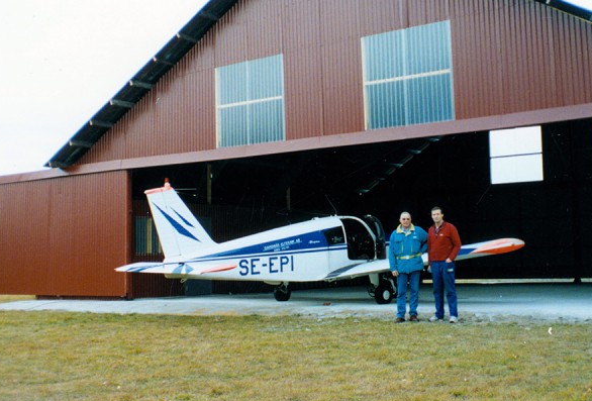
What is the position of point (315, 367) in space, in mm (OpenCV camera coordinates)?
(217, 1827, 7589)

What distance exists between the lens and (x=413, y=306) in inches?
439

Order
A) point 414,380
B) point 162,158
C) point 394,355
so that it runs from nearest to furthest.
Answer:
point 414,380 → point 394,355 → point 162,158

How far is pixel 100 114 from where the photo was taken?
57.9 ft

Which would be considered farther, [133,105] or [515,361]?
[133,105]

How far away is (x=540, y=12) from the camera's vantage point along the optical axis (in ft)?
40.9

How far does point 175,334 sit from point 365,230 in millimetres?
6807

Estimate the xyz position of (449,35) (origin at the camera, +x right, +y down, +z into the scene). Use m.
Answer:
(3.02, -3.25, 13.39)

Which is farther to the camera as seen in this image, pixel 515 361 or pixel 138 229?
pixel 138 229

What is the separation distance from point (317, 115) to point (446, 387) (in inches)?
362

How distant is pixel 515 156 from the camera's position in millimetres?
28063

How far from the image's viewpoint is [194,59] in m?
17.0

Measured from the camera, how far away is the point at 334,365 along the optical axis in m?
7.65

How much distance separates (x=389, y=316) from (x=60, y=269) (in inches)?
410

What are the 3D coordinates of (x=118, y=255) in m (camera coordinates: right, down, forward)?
(-4.51, 1.38, 17.59)

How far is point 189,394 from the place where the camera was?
6.50 metres

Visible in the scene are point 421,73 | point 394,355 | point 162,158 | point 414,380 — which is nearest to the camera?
point 414,380

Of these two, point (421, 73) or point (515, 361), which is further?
point (421, 73)

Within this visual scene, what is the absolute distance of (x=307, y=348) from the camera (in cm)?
884

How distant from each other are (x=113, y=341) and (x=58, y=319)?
4.11m

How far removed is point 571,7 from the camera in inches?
472

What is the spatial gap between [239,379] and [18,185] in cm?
1488

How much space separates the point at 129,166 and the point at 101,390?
449 inches
